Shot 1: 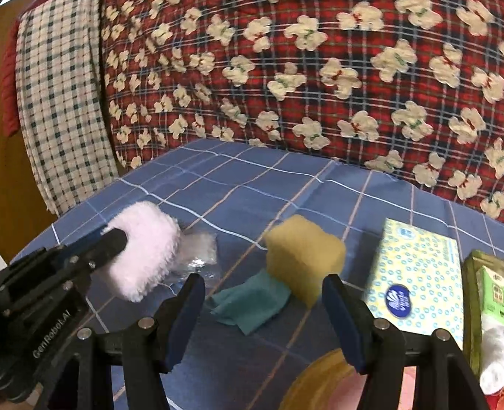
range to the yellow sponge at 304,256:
17.2 centimetres
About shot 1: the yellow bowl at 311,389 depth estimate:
9.3 centimetres
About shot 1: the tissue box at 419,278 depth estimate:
13.7 centimetres
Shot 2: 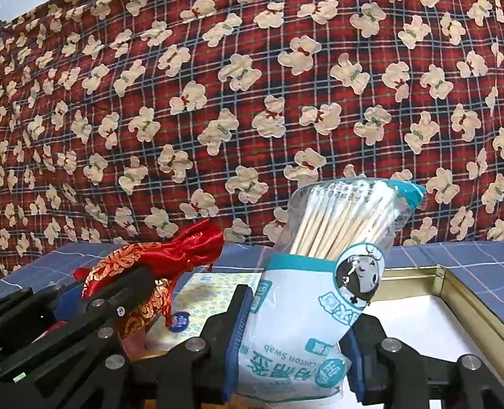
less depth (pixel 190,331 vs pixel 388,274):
Pixel 190,331
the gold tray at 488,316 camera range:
16.2 centimetres
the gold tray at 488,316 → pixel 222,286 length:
26.5 centimetres
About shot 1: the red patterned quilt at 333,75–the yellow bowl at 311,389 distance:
41.6 centimetres
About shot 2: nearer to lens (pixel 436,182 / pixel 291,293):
Pixel 291,293
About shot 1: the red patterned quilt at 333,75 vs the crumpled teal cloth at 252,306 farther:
The red patterned quilt
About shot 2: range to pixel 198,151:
49.3 centimetres
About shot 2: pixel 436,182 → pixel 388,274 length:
28.4 centimetres
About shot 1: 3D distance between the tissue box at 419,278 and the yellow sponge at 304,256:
9.8 centimetres
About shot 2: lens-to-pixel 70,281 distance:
39.7 centimetres
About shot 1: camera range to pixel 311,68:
34.0 centimetres
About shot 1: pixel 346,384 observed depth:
8.7 centimetres
